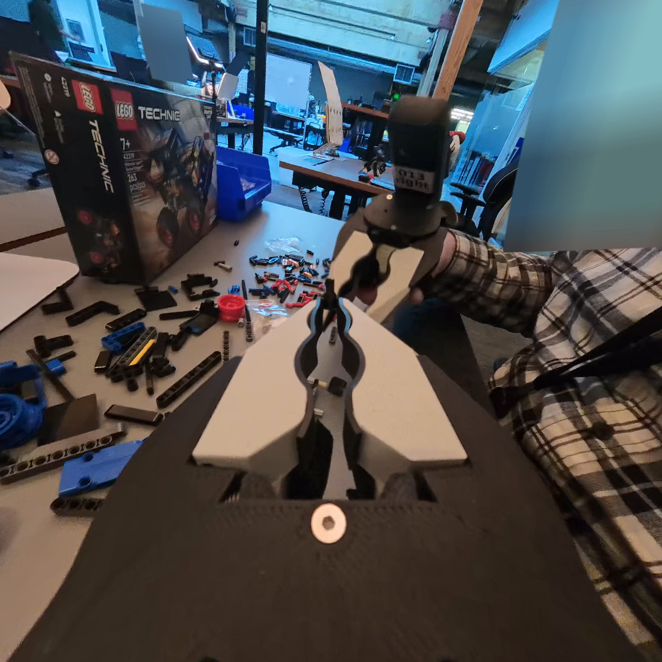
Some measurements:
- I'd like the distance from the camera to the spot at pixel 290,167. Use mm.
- 1618 millimeters
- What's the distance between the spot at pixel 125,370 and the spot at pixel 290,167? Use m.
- 1.697 meters
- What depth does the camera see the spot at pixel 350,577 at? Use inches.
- 1.7 inches
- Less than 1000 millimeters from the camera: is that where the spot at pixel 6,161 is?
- No
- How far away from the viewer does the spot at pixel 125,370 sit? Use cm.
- 23.8 centimeters
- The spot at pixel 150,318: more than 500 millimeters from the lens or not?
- No
